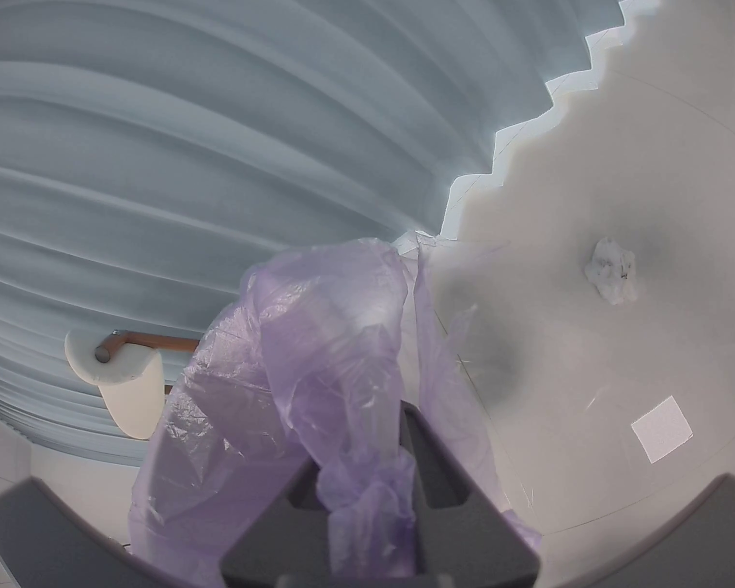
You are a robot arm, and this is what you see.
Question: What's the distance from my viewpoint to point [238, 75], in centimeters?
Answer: It's 30.1 cm away.

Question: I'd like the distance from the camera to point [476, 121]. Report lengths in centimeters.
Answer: It's roughly 48.3 cm from the lens.

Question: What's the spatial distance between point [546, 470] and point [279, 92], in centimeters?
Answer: Around 83.9 cm.

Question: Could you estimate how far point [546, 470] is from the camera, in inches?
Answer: Roughly 13.5 in.

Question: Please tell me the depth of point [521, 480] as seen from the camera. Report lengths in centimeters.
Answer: 37.3 cm from the camera.

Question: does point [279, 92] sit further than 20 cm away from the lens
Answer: yes

